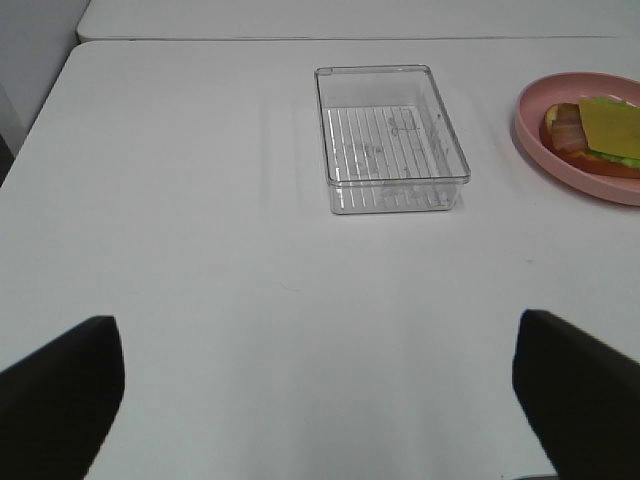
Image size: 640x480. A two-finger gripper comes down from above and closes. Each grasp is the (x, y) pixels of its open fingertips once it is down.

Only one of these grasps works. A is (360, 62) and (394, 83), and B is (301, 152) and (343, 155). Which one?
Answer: B

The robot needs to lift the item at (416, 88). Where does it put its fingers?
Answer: [[410, 120], [451, 113]]

